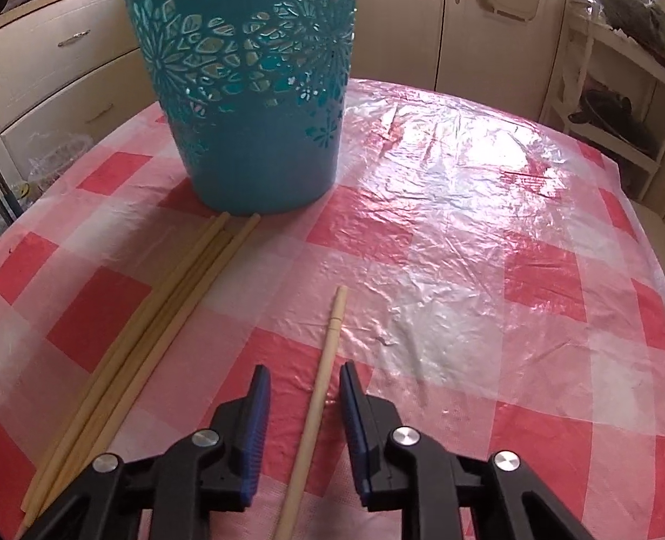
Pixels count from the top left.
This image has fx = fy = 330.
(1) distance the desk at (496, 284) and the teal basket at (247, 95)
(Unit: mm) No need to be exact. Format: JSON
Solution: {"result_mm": 152}
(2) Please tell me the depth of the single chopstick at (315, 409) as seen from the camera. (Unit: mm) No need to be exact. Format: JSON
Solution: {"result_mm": 119}
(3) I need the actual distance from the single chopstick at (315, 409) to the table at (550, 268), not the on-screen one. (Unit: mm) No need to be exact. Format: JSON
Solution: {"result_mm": 156}
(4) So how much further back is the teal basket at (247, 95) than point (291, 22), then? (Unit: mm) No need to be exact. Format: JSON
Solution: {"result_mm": 22}
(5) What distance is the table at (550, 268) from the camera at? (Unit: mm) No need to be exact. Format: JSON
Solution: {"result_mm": 168}
